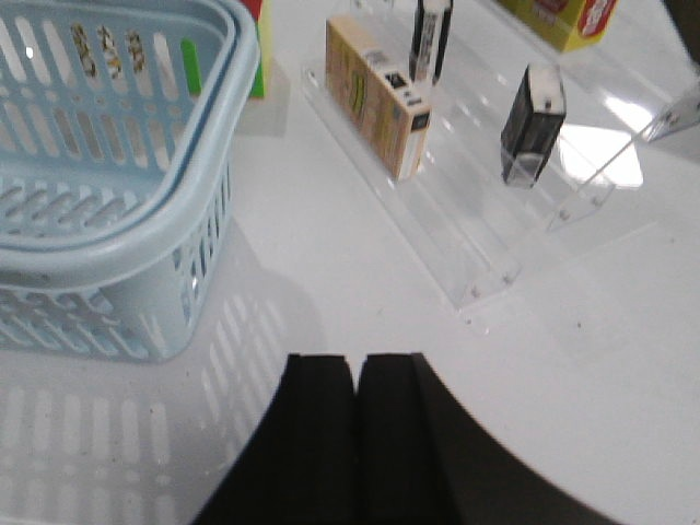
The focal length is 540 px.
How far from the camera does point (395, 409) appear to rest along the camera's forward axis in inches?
3.75

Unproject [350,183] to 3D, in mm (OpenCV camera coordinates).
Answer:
(4, -63, 510)

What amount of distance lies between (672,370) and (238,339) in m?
0.333

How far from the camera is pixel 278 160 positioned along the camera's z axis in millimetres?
521

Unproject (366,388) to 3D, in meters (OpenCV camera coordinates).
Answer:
(0.004, 0.026, 0.102)

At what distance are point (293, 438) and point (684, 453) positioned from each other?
0.401 metres

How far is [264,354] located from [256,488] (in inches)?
13.21

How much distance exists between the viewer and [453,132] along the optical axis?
56.0 cm

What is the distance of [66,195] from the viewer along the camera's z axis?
469 millimetres

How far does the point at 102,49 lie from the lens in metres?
0.383

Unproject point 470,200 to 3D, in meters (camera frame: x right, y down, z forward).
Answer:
(0.117, -0.046, 0.507)

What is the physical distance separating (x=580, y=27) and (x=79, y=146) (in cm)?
40.2

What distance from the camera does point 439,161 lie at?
53.3 centimetres

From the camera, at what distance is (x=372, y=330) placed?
0.421m

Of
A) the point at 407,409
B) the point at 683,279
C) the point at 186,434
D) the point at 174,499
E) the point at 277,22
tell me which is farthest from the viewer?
the point at 277,22

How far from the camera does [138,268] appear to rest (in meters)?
0.236

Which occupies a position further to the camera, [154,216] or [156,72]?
[156,72]

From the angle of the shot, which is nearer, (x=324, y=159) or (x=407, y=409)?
(x=407, y=409)

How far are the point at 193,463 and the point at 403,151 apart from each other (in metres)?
0.297

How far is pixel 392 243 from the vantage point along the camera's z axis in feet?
1.548

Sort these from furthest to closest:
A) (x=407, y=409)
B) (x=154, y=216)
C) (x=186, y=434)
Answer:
1. (x=186, y=434)
2. (x=154, y=216)
3. (x=407, y=409)

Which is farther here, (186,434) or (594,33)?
(594,33)

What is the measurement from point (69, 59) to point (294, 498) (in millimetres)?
410
